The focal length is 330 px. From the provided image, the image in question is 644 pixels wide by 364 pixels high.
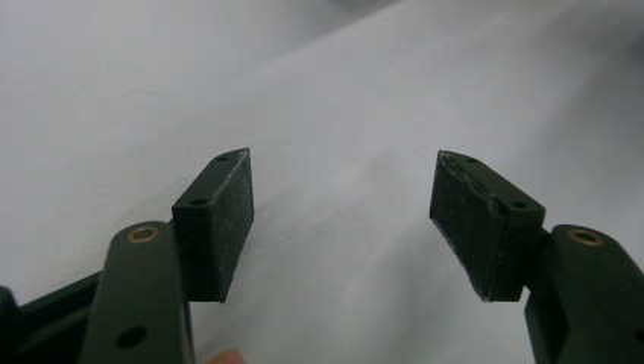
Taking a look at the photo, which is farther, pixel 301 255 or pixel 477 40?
pixel 477 40

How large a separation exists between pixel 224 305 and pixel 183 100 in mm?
86

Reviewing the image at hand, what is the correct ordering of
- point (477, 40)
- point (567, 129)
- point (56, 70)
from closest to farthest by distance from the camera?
point (56, 70)
point (567, 129)
point (477, 40)

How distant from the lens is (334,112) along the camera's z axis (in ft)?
0.476

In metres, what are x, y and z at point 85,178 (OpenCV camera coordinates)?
(-0.085, -0.001, 0.118)

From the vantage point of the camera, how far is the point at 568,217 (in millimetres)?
135

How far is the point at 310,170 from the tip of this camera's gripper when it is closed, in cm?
2.4

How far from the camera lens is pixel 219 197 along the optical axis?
0.076m

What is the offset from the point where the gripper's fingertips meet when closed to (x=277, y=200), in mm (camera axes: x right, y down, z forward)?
(-21, 12, 15)

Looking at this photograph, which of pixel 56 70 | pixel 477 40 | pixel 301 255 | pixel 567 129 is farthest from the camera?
pixel 477 40

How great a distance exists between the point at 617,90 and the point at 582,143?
52 millimetres

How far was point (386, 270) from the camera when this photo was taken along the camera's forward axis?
0.115 metres

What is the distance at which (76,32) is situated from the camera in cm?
14.9

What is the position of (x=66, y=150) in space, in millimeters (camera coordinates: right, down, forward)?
(-95, -12, 122)

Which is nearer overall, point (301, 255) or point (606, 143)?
point (301, 255)

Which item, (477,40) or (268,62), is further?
(477,40)

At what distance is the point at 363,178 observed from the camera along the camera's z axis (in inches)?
5.18

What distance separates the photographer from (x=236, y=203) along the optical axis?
0.088 m

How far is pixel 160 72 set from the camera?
0.144m

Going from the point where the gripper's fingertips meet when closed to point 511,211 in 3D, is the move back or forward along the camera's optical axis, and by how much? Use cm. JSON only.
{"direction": "back", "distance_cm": 4.0}

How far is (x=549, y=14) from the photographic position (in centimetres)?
20.0

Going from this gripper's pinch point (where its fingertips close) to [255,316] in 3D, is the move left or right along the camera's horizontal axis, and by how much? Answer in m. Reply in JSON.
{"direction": "left", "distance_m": 0.026}

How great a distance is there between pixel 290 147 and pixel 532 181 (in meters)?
0.104

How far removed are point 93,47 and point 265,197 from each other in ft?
0.351

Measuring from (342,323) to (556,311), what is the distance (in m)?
0.062

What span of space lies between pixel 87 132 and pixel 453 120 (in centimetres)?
15.4

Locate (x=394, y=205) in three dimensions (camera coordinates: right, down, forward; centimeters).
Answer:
(2.8, 0.9, 12.7)
